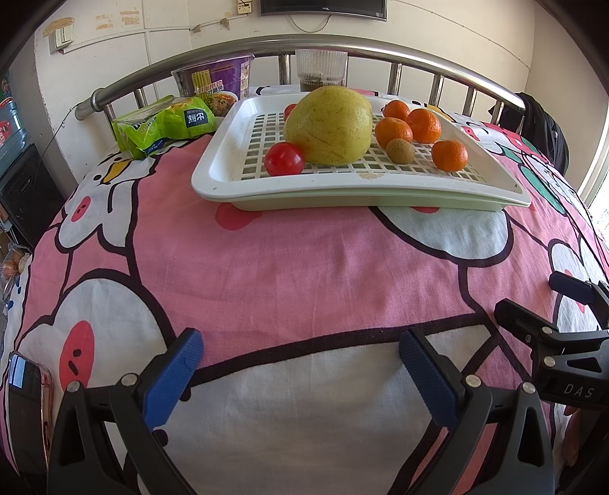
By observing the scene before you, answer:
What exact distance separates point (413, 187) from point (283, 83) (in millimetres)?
530

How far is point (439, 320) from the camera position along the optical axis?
116 mm

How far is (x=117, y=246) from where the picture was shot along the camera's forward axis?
14.7 centimetres

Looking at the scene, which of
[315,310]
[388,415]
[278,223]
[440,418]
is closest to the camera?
[440,418]

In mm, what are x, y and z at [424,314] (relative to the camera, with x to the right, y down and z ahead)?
(71, 29, 119)

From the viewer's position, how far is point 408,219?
165 millimetres

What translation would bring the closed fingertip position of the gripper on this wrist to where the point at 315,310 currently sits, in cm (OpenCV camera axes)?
(0.8, -1.0, -0.9)

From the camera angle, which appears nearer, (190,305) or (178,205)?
(190,305)

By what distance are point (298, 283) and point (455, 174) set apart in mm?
204

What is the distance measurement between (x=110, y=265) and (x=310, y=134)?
181mm

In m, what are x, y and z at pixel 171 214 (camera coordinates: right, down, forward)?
(-0.105, -0.039, 0.166)

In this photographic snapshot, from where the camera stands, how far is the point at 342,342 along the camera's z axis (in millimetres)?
110

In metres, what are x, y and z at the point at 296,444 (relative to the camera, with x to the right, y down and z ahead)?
(-0.002, 0.080, 0.080)

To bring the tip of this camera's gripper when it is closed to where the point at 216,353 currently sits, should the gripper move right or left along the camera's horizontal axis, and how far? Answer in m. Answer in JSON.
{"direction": "left", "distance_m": 0.043}

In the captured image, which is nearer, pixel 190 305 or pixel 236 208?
pixel 190 305

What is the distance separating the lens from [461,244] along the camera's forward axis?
0.152 m

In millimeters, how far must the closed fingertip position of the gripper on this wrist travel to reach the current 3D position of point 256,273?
39

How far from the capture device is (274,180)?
0.131m

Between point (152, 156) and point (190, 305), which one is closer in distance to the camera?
point (190, 305)

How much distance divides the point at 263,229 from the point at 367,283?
0.076 metres

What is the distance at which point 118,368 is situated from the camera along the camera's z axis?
9.6 cm

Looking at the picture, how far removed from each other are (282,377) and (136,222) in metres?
0.170

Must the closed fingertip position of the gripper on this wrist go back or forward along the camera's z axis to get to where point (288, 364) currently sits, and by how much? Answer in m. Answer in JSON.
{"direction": "back", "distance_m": 0.027}

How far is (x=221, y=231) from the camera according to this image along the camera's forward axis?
154 millimetres

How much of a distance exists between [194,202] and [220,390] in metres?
0.144

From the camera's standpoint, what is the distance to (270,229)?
0.508 feet

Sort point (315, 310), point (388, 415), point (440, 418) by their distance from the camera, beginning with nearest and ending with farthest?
point (440, 418)
point (388, 415)
point (315, 310)
